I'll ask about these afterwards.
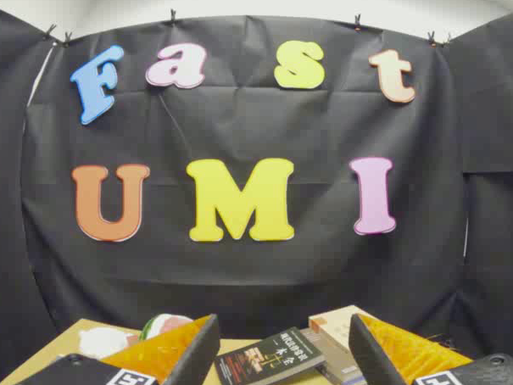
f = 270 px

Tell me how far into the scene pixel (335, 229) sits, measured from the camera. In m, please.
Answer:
Estimated at 0.897 metres.
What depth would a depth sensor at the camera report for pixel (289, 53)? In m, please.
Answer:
0.986 metres, roughly.
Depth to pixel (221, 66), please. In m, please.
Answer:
It's roughly 0.968 metres from the lens.
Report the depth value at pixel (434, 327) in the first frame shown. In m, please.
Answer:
It's about 0.836 metres away.
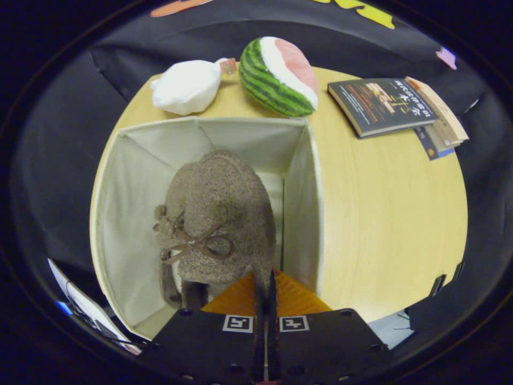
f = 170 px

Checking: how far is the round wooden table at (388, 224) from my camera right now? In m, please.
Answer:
It's about 0.258 metres away.
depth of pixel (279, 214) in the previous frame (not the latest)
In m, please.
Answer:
Looks like 0.911 metres.
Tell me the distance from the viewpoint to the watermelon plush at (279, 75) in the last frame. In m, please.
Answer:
0.215 metres, roughly.
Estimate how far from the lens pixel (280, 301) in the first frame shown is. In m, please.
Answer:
Depth: 0.869 metres.
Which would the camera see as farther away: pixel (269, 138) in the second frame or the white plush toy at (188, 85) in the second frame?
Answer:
The more distant is the white plush toy at (188, 85) in the second frame.
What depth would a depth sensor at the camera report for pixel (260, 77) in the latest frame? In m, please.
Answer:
0.226 metres from the camera.
